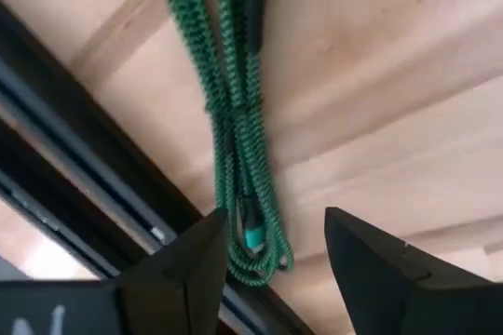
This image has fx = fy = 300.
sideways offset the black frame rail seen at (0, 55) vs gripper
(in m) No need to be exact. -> I'd say 0.09 m to the left.
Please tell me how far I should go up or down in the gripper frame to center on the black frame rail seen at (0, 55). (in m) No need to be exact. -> 0.06 m up.
